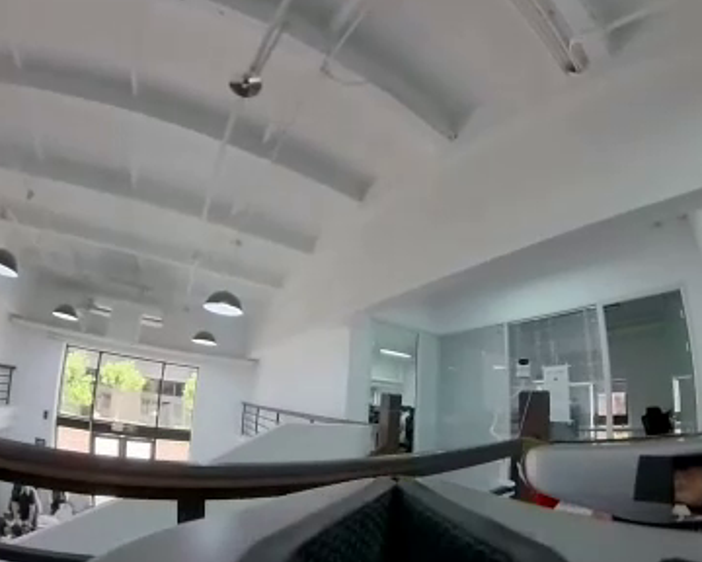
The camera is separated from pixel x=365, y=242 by 3.3 m.
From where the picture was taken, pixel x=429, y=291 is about 2.5 m away.
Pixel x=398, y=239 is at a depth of 2.8 m.
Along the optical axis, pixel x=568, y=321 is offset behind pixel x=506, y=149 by 0.8 m.
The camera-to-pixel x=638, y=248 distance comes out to 1.6 m.
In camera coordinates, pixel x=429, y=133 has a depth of 2.5 m.
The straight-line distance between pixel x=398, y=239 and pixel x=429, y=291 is 0.6 m.
